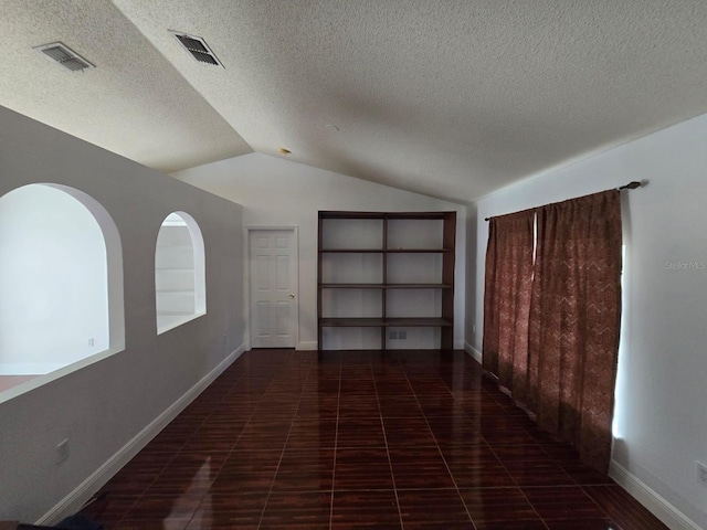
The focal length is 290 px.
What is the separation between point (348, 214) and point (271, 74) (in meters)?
2.44

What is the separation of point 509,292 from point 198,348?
3.40 m

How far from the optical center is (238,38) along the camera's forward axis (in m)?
1.64

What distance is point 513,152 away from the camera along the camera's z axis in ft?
7.54

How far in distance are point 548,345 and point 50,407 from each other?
3.34 meters

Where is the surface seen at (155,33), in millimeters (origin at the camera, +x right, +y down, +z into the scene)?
(-1230, -1436, 1786)

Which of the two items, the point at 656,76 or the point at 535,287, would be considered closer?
the point at 656,76

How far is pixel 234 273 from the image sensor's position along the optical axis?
4.12 m

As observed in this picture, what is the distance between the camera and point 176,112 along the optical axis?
2793 mm

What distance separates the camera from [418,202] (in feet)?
14.8

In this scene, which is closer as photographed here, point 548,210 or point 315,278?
point 548,210

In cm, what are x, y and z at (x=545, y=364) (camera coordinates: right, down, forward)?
(161, 84, 243)

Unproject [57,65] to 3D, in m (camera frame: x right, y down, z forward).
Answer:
(-2.04, -1.38, 1.99)

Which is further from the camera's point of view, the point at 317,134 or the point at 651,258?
the point at 317,134

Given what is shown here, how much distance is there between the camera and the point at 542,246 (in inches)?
98.7

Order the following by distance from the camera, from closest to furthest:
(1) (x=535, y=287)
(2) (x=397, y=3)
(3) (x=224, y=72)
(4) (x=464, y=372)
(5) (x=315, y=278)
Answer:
(2) (x=397, y=3), (3) (x=224, y=72), (1) (x=535, y=287), (4) (x=464, y=372), (5) (x=315, y=278)

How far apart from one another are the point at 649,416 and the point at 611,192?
1.39 meters

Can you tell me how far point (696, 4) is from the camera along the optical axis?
0.88 meters

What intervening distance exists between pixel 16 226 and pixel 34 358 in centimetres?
145

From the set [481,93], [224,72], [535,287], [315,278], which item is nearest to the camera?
[481,93]

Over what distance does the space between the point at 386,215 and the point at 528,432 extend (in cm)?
301

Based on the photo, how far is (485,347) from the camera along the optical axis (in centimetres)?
358

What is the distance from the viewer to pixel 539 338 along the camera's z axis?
8.23ft
